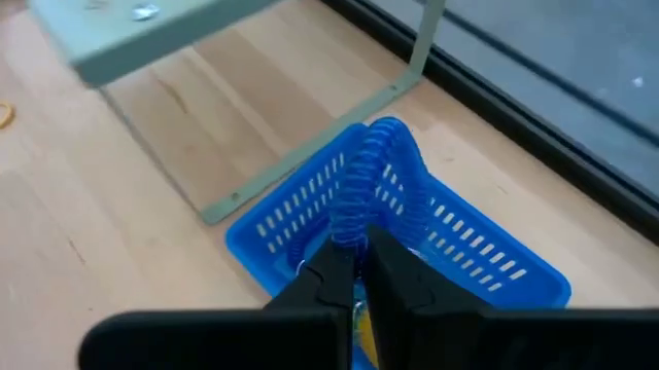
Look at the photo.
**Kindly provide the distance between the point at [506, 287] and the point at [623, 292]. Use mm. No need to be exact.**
98

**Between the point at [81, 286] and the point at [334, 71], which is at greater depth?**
point at [334, 71]

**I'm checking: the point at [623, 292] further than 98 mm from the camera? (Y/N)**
Y

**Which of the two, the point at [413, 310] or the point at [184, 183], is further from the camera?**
point at [184, 183]

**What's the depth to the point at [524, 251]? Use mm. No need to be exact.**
181

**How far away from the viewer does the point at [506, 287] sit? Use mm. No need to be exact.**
204

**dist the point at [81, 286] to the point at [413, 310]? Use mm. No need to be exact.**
245

